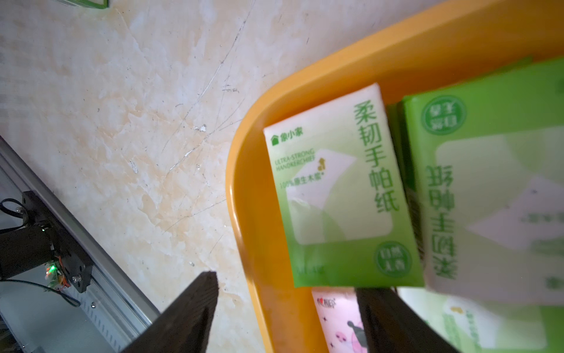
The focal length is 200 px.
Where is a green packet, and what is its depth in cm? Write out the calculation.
Position in the image: (339, 189)
Edges: (280, 212), (401, 184)
Span in pixels = sqrt((401 - 280)**2 + (212 - 184)**2) = 124 px
Actual span ~ 5.2 cm
Distance = focal length * actual span / span in pixels = 200 * 5.2 / 124 = 8.4 cm
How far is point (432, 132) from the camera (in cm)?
7.0
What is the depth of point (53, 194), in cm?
34.4
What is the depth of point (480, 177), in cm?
6.6
